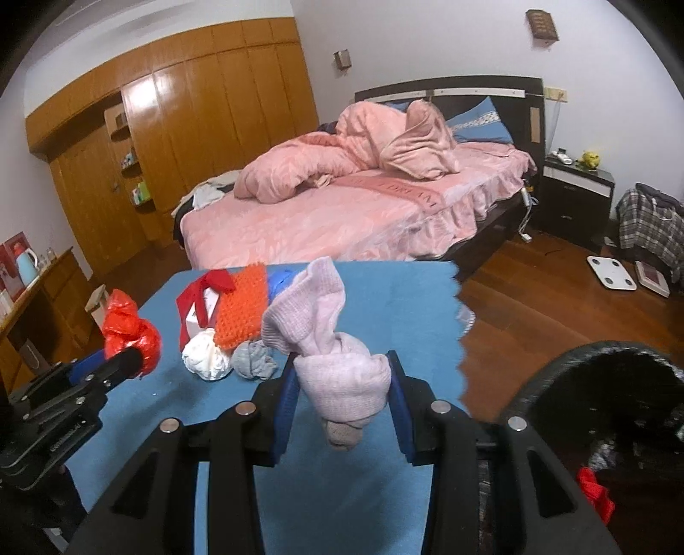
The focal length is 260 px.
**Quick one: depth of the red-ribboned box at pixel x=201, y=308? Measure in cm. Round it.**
28

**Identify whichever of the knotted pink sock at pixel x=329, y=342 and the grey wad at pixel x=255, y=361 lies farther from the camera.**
grey wad

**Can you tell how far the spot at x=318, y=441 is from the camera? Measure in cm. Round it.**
20

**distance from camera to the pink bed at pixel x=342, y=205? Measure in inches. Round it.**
31

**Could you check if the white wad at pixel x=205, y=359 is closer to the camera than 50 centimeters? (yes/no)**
Yes.

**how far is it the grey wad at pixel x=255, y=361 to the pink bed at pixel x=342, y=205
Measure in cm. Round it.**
64

